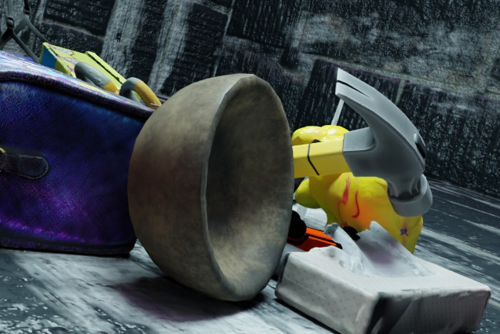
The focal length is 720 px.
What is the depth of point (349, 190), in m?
0.729
